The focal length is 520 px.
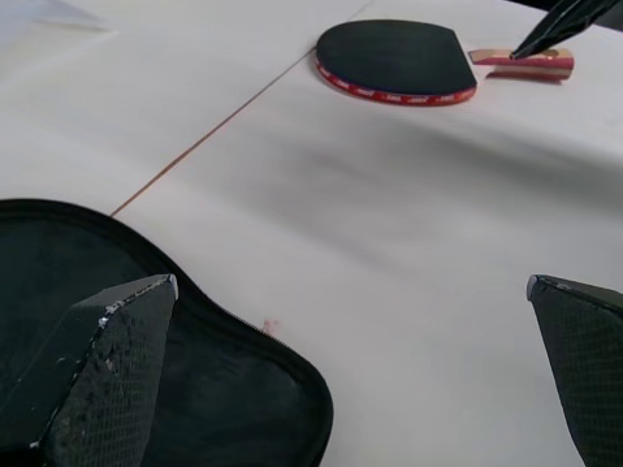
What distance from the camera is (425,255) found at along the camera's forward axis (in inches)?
12.61

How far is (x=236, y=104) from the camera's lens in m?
0.431

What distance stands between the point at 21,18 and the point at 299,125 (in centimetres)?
29.2

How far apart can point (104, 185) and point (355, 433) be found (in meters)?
0.231

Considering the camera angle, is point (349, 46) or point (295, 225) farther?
point (349, 46)

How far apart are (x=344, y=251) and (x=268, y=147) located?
0.384ft

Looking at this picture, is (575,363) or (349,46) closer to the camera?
(575,363)

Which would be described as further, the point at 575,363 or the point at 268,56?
the point at 268,56

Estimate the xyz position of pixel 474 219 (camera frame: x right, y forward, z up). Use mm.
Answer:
(109, 349, 9)

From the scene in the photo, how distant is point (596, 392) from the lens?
0.079 m

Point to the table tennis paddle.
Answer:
(397, 60)

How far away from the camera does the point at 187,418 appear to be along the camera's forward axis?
237mm

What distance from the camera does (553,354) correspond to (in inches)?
3.70

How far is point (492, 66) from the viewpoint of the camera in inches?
20.13

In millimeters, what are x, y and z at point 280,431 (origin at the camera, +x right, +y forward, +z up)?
(-15, 236, -93)

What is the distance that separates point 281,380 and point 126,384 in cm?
18.7

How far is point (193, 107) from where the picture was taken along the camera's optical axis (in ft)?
1.389

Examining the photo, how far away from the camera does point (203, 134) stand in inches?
15.59
